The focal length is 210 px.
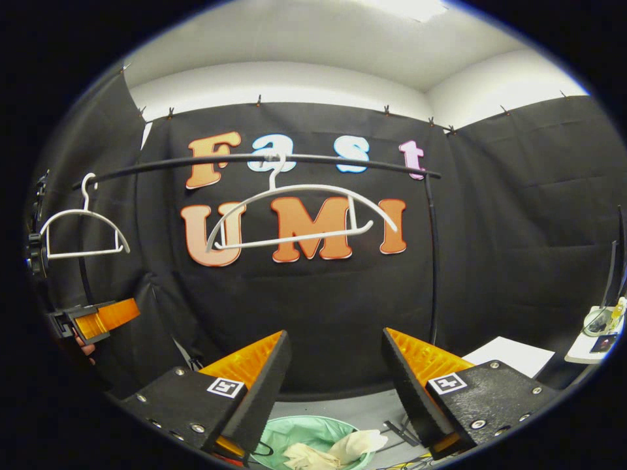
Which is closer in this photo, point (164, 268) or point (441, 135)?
point (164, 268)

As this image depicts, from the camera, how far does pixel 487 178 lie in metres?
0.958

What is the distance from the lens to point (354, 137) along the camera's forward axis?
102.8cm

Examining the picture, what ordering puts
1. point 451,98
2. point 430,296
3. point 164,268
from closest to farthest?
point 164,268
point 430,296
point 451,98

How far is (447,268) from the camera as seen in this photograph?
3.556 feet

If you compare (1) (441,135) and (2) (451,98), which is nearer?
(1) (441,135)

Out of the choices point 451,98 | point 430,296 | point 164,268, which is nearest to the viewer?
point 164,268

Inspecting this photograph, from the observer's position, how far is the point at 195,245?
0.894m

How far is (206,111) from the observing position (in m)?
0.913

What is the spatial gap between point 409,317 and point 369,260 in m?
0.477

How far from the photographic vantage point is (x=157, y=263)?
0.817 metres

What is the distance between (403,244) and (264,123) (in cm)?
106.5

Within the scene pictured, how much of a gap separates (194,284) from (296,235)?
0.579 metres

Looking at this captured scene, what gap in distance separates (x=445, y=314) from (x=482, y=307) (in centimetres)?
27.0

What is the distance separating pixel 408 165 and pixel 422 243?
52.3cm

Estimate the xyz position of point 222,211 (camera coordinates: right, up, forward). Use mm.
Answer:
(-425, 123, 906)

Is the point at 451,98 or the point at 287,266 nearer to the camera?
the point at 287,266

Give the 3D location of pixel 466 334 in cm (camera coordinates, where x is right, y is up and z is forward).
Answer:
(102.3, -77.0, 98.2)

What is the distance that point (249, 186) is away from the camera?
935mm

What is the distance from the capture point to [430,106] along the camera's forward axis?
176.4 centimetres

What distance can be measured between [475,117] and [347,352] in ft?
8.182

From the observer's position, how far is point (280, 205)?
94.9cm

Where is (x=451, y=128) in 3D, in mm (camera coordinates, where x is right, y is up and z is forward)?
(1059, 969, 1181)
